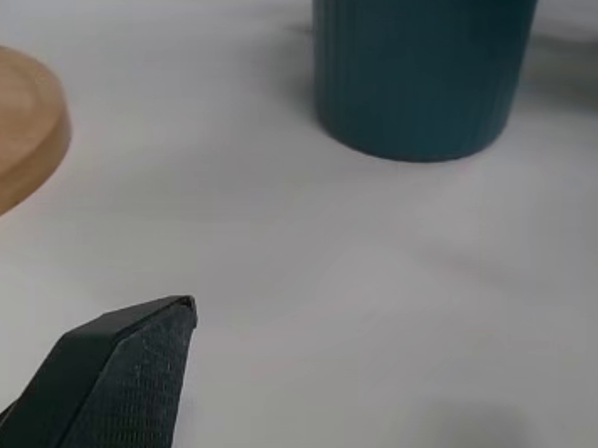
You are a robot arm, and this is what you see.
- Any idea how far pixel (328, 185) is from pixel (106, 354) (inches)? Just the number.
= 5.9
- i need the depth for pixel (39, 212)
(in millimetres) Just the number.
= 211
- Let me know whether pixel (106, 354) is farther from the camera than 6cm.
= Yes
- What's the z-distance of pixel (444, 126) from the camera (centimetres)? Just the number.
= 22.0
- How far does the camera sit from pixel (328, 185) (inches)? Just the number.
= 8.6
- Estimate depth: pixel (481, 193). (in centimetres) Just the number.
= 21.4
